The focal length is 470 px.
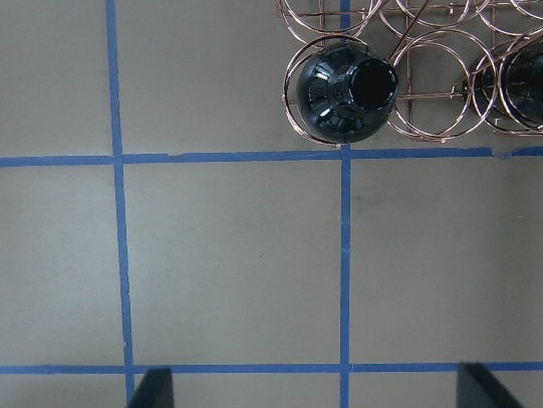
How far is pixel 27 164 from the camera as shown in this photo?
50.7 centimetres

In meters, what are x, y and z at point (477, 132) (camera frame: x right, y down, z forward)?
(0.215, -0.075, 0.485)

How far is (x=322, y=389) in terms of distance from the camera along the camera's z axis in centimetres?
52.7

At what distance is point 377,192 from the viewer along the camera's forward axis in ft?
1.630

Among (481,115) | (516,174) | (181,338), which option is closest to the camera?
(481,115)

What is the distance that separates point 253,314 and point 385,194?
0.195m

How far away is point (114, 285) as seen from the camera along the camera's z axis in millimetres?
521

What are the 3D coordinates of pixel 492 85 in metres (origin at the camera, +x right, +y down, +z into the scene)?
(0.190, -0.102, 0.400)

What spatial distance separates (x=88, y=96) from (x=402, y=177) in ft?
1.126

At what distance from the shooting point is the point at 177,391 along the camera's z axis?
534 millimetres

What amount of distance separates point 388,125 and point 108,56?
301 mm

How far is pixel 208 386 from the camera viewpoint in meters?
0.532

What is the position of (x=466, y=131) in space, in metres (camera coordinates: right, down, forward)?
(0.184, -0.069, 0.440)

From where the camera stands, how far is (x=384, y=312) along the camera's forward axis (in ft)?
1.684

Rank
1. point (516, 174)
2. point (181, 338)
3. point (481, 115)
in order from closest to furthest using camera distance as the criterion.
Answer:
point (481, 115) < point (516, 174) < point (181, 338)

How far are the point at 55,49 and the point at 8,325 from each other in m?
0.310

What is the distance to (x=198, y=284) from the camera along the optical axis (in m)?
0.517

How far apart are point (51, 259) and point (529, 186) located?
524 millimetres

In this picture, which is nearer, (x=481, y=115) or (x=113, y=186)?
(x=481, y=115)

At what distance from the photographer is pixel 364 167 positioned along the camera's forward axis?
494 mm

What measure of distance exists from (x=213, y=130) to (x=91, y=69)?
0.464 feet

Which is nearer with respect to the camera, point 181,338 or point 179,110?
point 179,110

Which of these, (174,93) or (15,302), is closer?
(174,93)
